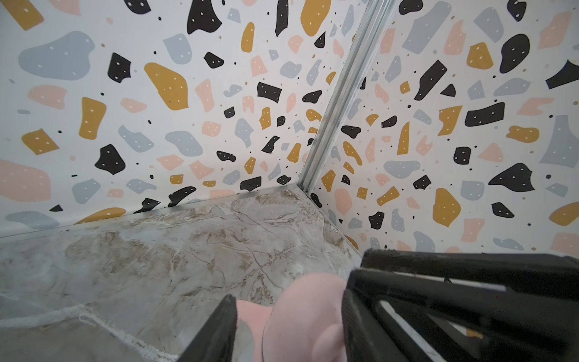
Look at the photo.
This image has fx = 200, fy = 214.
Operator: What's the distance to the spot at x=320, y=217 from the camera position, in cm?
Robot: around 46.8 cm
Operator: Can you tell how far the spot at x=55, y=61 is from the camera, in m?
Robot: around 0.206 m
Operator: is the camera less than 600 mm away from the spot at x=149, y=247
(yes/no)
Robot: yes
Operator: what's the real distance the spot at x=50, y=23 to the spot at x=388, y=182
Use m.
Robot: around 0.516 m
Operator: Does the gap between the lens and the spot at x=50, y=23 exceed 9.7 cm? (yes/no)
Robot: yes
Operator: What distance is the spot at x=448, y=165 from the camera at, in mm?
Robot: around 347 mm
